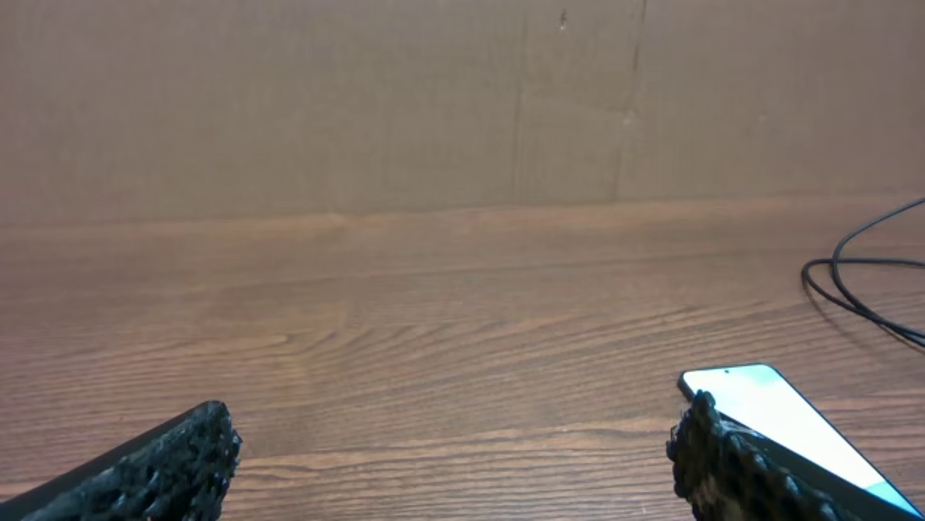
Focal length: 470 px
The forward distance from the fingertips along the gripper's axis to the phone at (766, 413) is 166 mm.
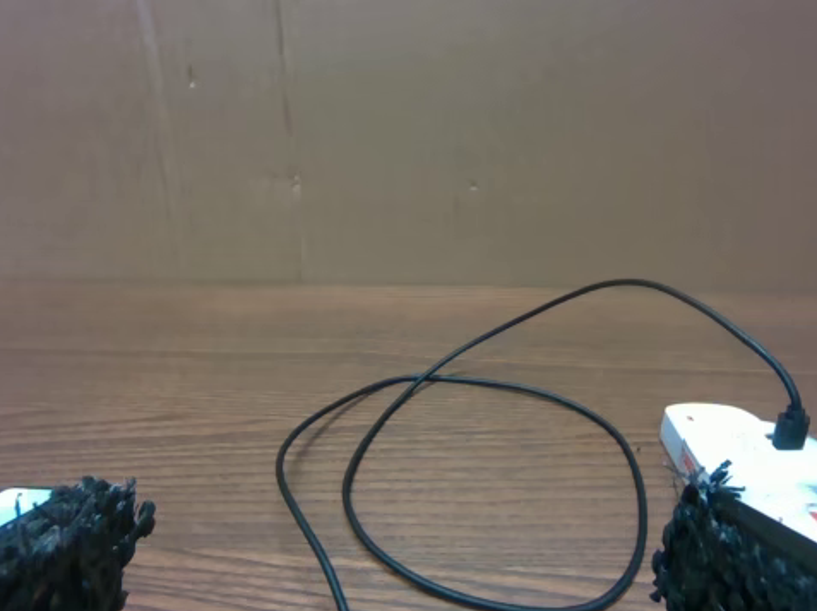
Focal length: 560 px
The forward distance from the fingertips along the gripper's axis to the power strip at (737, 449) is 167 mm.
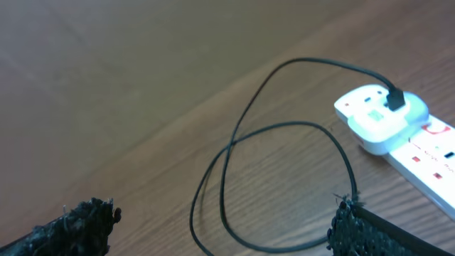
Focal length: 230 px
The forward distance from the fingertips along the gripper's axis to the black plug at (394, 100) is 150 mm.
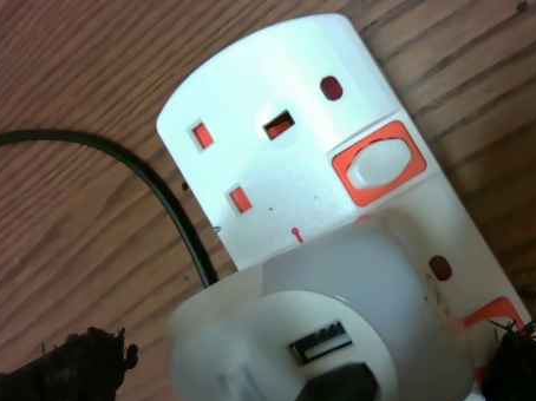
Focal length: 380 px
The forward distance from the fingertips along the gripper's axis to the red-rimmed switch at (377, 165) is 25 mm.
